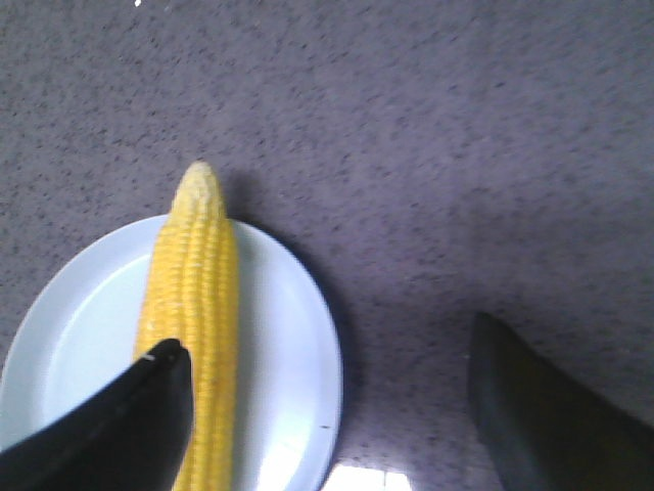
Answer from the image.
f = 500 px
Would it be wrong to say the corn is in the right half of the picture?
yes

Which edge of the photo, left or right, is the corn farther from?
right

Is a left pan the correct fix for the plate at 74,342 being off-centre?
yes

